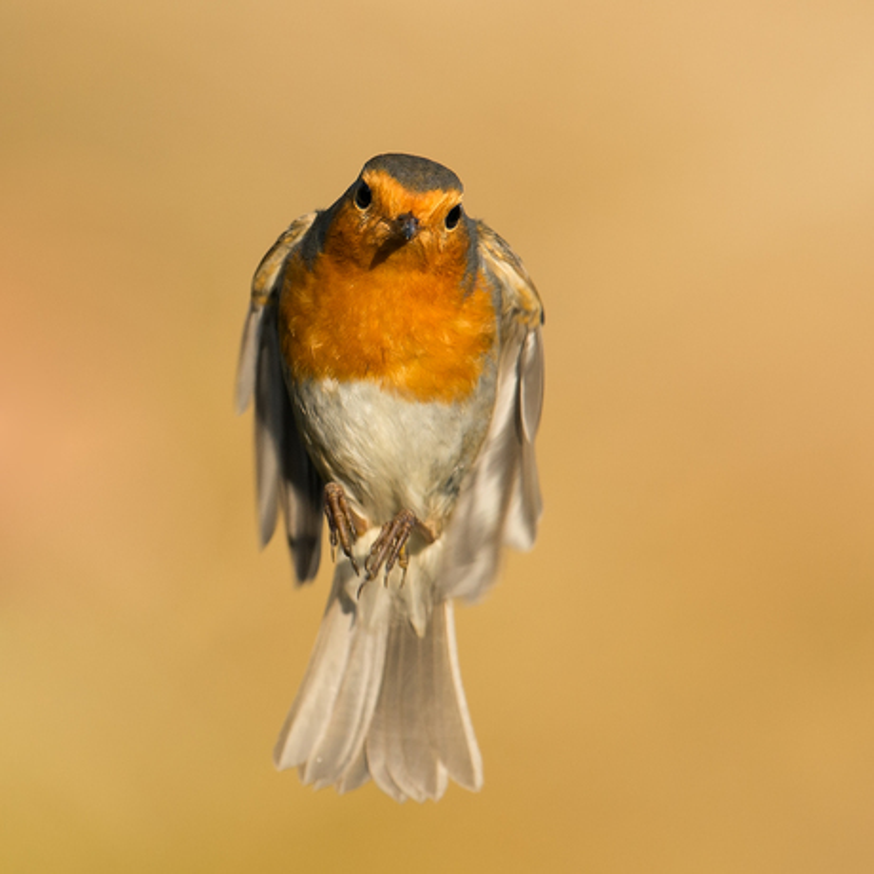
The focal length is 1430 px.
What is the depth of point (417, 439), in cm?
27.9
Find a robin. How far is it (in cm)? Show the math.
Pixel: (392, 462)
Edges: (386, 787), (398, 154)
Apparent size = √((398 - 386)² + (787 - 154)²) = 633 px
Physical size ≈ 12.8 cm
Distance = focal length · physical size / apparent size = 1430 · 12.8 / 633 = 28.9 cm
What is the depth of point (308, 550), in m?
0.317
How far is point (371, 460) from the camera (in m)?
0.281
